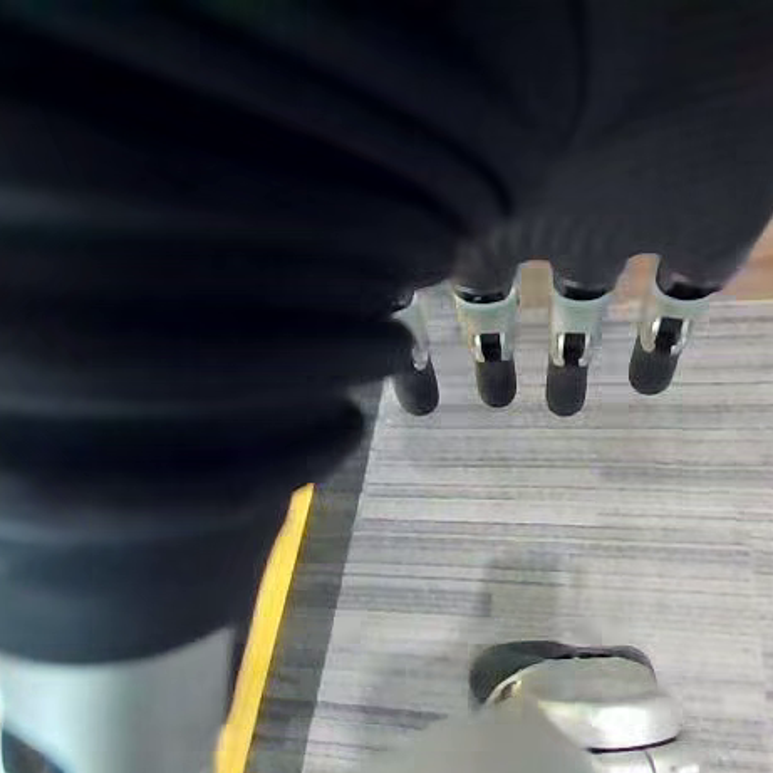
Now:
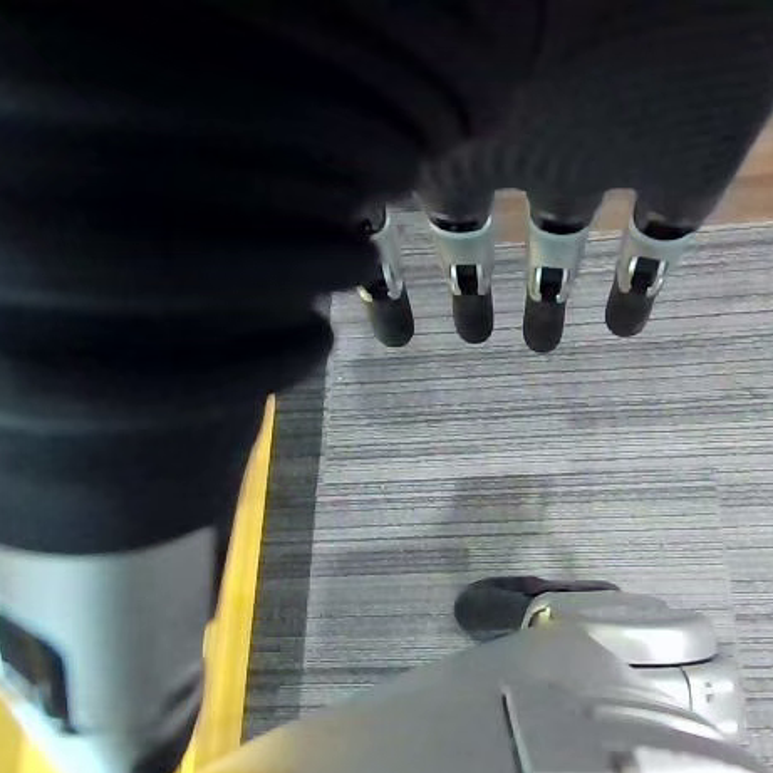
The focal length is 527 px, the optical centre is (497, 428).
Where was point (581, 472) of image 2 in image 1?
[609, 526]
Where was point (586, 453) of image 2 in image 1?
[616, 508]
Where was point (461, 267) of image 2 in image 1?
moved
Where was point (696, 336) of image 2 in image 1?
[734, 401]
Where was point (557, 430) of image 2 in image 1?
[589, 482]
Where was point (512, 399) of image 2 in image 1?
[547, 450]
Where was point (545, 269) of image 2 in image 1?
moved
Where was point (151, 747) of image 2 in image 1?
moved
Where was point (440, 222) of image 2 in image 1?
moved
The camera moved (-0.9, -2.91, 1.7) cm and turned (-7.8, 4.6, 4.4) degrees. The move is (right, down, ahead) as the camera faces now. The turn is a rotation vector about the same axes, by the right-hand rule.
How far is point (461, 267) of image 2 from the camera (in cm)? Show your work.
In image 1: it moved, so can't triangulate
Depth ≈ 18.8 cm
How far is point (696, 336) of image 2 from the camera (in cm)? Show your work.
In image 1: (734, 401)
Lens distortion: small
Without the rotation = (734, 401) rotated by (7.8, -4.6, -4.4) degrees = (683, 314)
Shift in y = 314 − 336 = -22 px
Pixels from centre = 314 − 428 = -114 px
Depth = (focal length × move down − pixels from centre × move ahead) / shift = (527 × (-2.91) − (-114) × 1.7) / (-22) = (-1533.57 − (-193.8)) / (-22) = -1339.77 / (-22) = 60.9 cm
